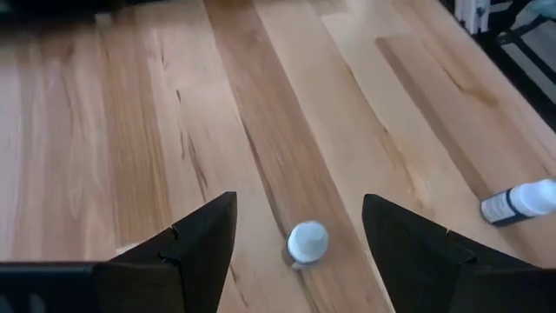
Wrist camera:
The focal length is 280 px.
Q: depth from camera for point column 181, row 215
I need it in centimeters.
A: 16.3 centimeters
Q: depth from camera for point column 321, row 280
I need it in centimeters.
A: 15.3 centimeters
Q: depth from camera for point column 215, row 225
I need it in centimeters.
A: 7.8 centimeters
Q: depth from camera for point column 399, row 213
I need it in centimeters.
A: 8.8 centimeters
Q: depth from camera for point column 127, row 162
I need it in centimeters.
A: 17.6 centimeters
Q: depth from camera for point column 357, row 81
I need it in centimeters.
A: 22.2 centimeters
